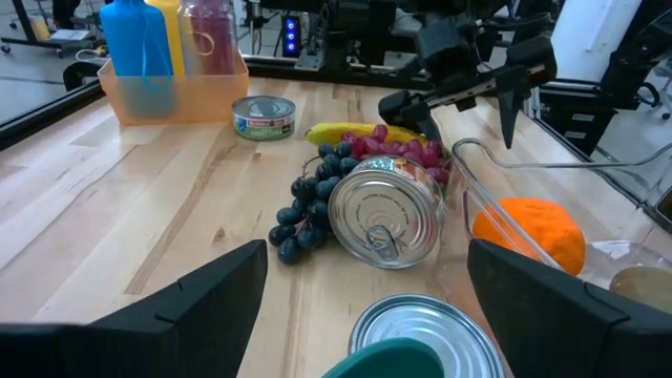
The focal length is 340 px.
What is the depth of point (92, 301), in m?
0.229
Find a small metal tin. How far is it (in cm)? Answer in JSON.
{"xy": [414, 316], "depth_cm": 20.2}
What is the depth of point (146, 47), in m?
0.426
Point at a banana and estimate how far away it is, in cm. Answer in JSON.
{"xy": [326, 132], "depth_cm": 43.4}
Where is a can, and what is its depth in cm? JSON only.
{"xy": [263, 111], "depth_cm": 45.1}
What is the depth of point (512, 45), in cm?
34.1
